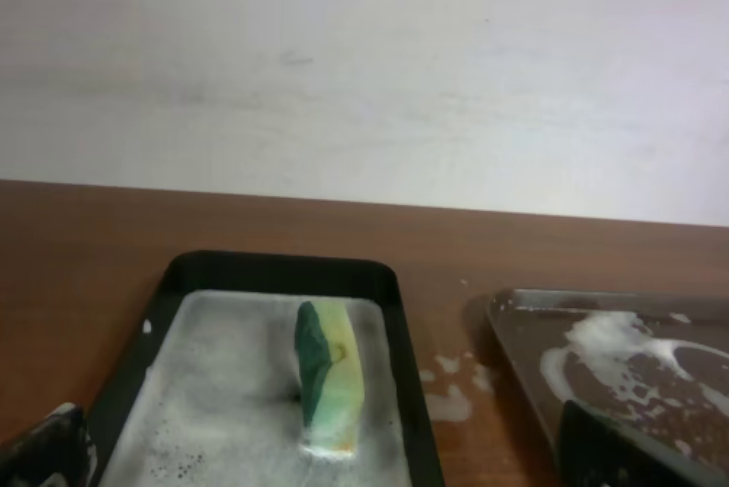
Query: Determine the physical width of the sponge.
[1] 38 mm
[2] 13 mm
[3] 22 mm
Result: 1
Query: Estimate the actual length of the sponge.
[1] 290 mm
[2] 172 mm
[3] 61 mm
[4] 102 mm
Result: 4
